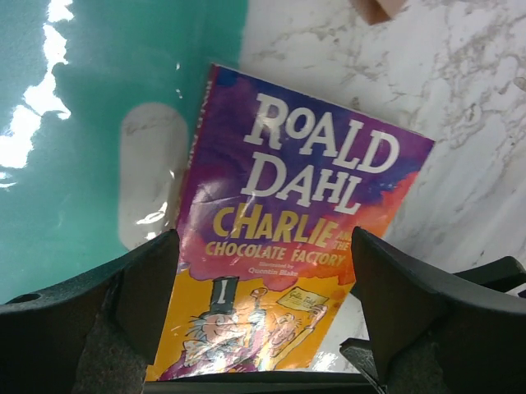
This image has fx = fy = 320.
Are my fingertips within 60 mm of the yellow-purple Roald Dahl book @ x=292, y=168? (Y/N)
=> Y
